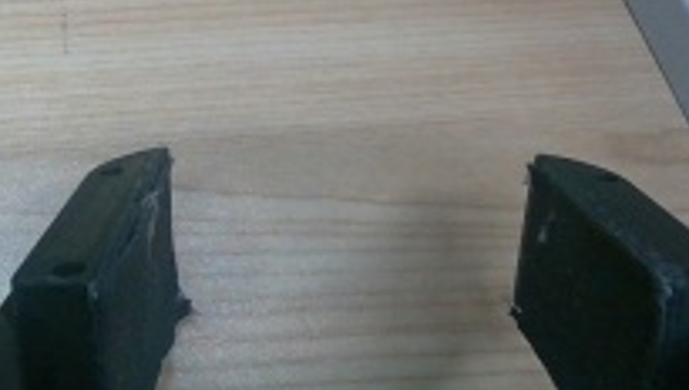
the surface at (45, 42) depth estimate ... 123 millimeters
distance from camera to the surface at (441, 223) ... 123 millimeters
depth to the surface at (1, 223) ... 106 millimeters
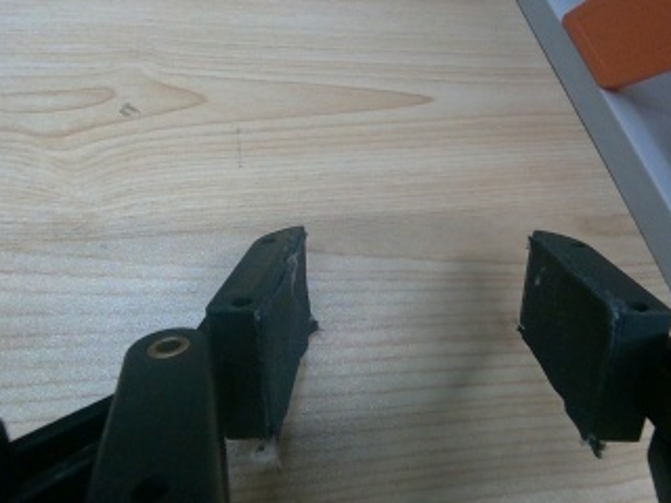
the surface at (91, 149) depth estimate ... 129 millimeters
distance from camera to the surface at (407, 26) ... 170 millimeters
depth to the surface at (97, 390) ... 98 millimeters
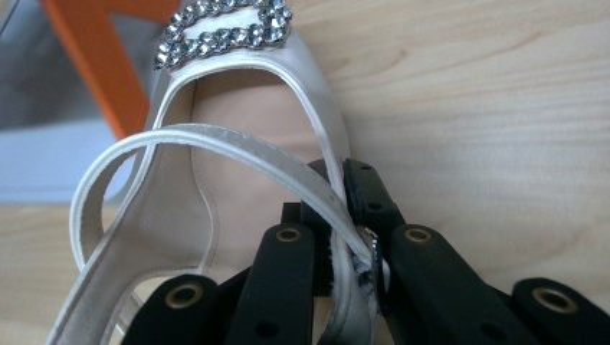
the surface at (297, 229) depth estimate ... 78 millimeters
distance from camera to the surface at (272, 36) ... 112 millimeters
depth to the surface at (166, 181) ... 135 millimeters
